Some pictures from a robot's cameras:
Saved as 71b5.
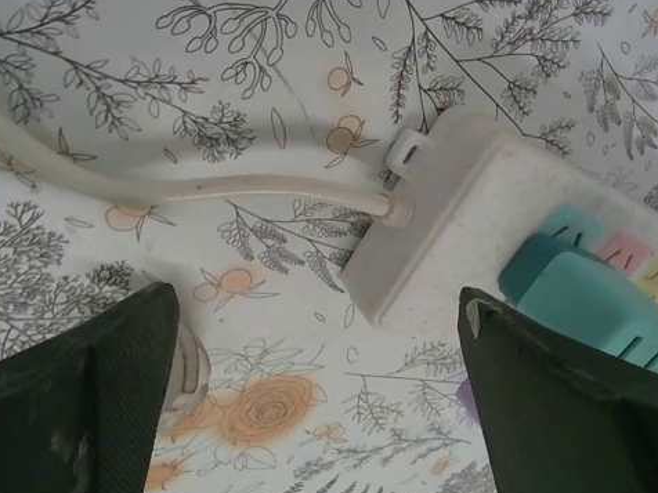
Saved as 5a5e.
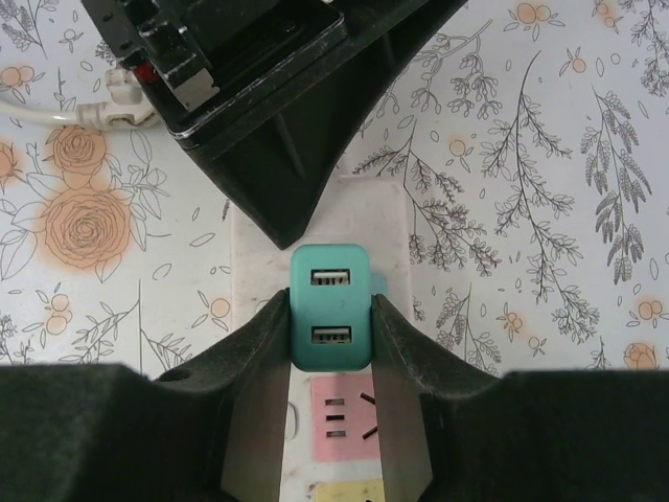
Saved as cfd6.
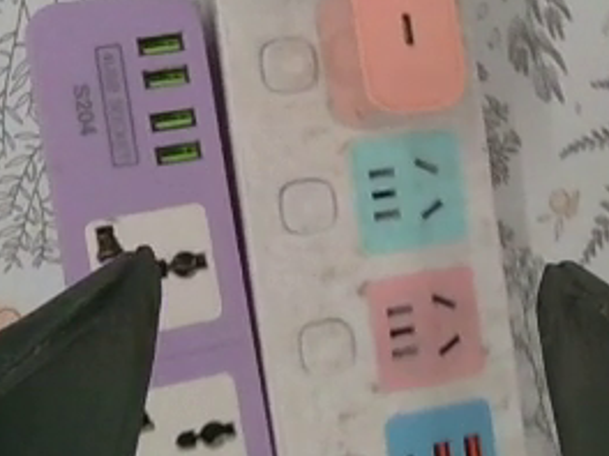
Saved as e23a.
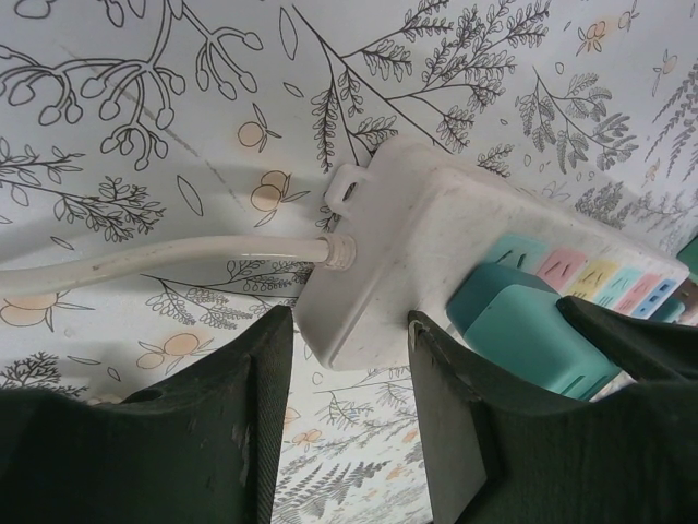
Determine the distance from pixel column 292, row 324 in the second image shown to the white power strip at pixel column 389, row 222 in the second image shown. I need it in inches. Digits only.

3

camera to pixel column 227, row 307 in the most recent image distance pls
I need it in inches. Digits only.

6

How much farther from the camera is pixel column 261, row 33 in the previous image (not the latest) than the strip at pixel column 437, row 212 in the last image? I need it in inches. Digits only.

6

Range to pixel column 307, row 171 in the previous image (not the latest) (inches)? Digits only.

10

